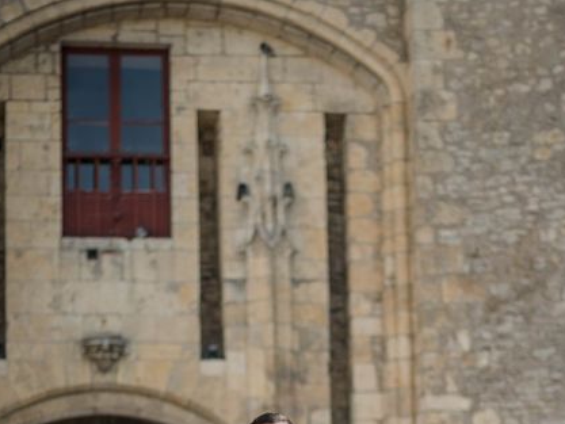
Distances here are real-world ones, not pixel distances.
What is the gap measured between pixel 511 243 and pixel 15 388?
4.32m

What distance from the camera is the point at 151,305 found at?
84.8ft

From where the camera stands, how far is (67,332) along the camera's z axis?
84.0 feet

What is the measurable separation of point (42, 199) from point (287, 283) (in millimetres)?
2210

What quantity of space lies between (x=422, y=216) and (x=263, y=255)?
1430 mm

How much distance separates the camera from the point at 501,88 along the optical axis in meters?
25.8

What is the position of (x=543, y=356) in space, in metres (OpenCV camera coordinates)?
(2.17, 1.20, 25.22)

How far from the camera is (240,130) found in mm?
26351

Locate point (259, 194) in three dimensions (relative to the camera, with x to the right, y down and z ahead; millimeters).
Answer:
(-198, -151, 26096)

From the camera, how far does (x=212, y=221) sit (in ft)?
86.9

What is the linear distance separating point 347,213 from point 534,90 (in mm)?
2001

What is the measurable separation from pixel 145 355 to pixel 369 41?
11.1 ft

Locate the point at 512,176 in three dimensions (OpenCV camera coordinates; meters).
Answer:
(1.94, -0.30, 25.60)

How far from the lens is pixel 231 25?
26603mm

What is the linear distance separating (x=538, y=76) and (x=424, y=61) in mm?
976

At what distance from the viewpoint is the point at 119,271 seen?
84.9 feet

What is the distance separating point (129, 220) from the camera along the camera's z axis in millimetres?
26143

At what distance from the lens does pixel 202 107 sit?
86.6 ft
